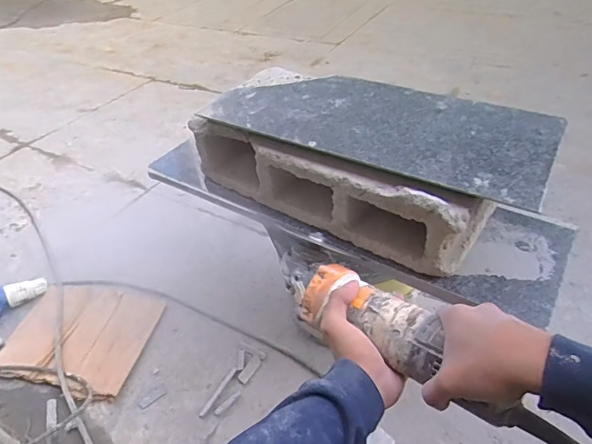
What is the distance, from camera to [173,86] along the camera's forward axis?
1.78 meters

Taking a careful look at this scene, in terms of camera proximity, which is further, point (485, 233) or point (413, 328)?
point (485, 233)

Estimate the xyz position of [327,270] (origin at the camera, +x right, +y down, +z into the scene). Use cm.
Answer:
(3.3, 5.1, 44.8)

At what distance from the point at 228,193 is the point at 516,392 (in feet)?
1.46

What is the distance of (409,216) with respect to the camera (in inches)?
17.33

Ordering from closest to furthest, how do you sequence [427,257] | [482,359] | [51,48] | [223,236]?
[482,359] → [427,257] → [223,236] → [51,48]

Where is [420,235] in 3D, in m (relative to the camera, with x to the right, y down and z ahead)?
(0.133, 0.014, 0.453)

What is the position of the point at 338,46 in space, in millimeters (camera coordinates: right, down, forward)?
(199, -827, 2009)

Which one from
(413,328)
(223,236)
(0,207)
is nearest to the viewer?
(413,328)

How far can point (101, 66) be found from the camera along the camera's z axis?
202.4 cm

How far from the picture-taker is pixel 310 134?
505 millimetres

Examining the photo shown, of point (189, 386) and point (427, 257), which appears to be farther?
point (189, 386)

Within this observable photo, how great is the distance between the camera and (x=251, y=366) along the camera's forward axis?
0.78 m

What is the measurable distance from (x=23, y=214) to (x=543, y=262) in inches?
49.27

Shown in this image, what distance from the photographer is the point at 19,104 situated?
68.96 inches

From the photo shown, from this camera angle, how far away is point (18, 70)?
202.5 cm

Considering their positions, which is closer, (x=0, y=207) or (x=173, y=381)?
(x=173, y=381)

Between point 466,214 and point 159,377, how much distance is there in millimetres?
626

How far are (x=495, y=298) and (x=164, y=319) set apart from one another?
2.149 ft

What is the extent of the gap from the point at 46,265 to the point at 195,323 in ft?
1.48

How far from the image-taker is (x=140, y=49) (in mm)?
2143

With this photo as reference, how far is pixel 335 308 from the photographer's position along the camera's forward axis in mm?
409

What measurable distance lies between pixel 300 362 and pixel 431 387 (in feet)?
1.52
